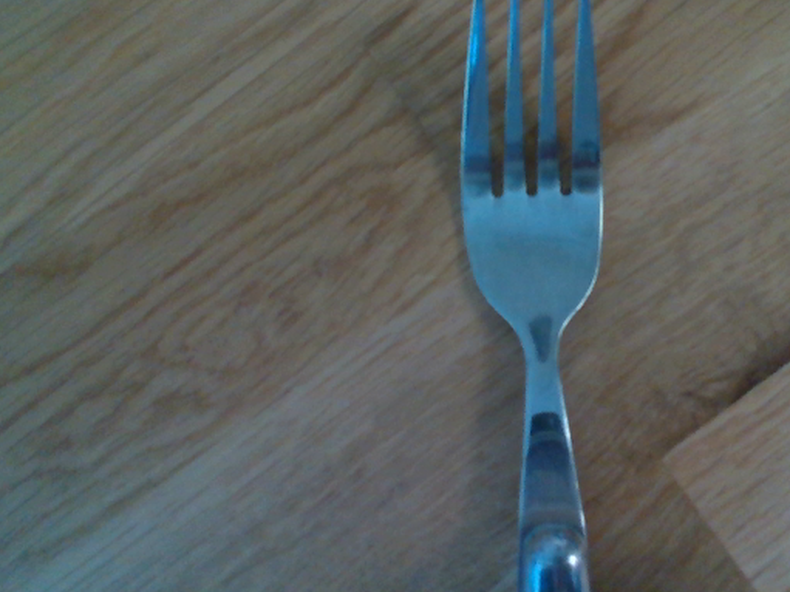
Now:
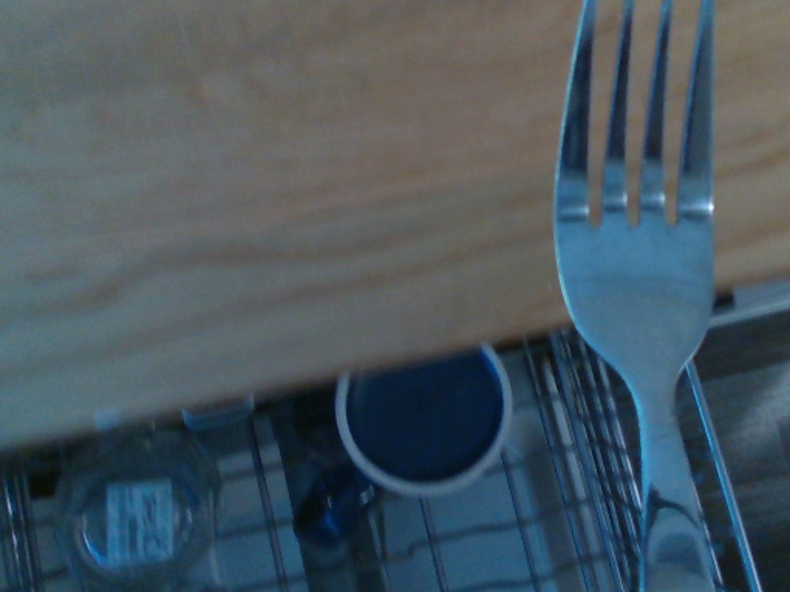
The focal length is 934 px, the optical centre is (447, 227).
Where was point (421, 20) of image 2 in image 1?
out of view
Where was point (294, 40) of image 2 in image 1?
out of view
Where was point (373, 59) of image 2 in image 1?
out of view
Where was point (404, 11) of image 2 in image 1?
out of view
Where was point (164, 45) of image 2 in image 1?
out of view
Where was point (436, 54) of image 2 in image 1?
out of view
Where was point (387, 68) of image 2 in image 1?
out of view
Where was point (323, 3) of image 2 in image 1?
out of view
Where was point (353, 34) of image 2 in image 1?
out of view
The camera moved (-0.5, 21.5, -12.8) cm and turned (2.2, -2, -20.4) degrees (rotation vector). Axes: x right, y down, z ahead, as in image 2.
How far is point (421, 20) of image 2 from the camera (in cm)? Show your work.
Match in image 1: out of view, so can't triangulate
Estimated depth ≈ 27.9 cm
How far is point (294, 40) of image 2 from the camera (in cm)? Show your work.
Match in image 1: out of view, so can't triangulate
Estimated depth ≈ 27.6 cm
